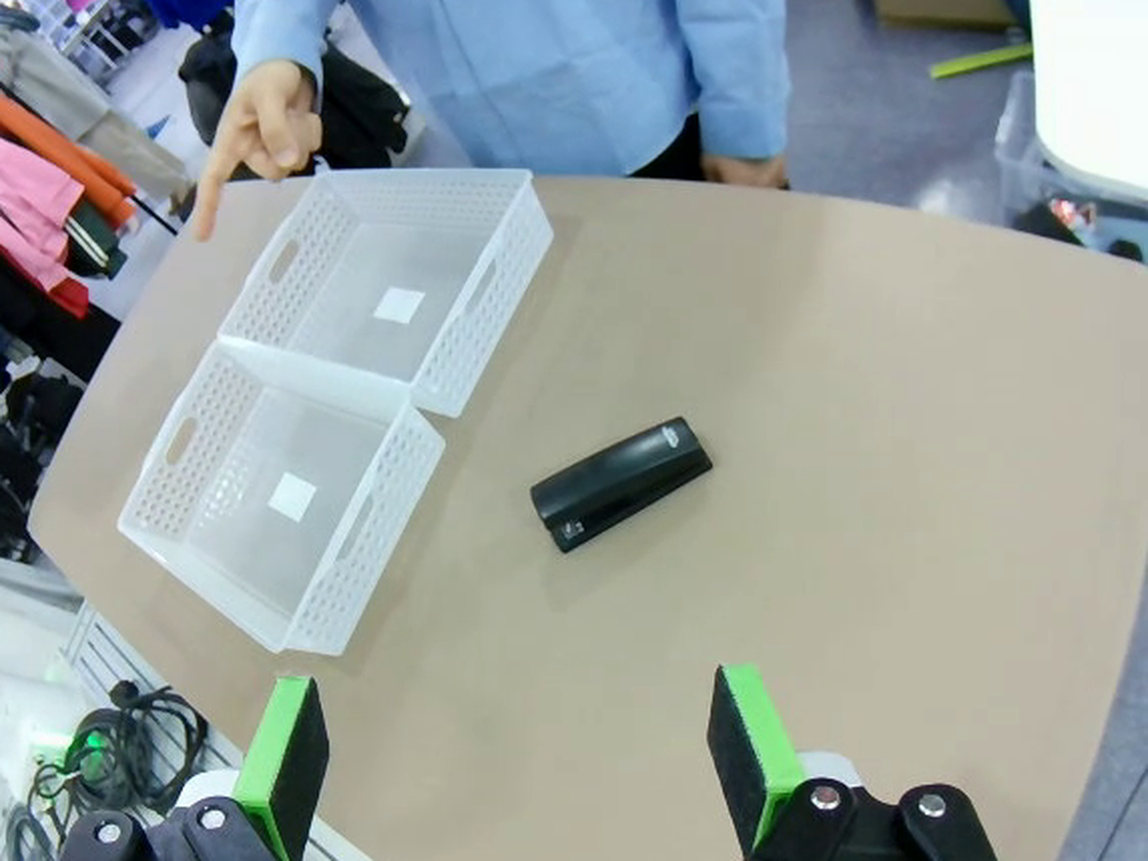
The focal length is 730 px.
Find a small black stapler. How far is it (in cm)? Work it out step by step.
Pixel: (597, 492)
Edge pixels: (545, 522), (695, 436)
Apparent size = √((695 - 545)² + (522 - 436)²) = 173 px
Real size ≈ 11.0 cm
Depth = focal length × real size / apparent size = 730 × 11.0 / 173 = 46.4 cm
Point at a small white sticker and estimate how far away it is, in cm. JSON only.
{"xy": [400, 302], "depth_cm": 68.1}
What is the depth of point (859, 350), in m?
0.451
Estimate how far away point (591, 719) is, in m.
0.446
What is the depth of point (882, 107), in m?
1.572
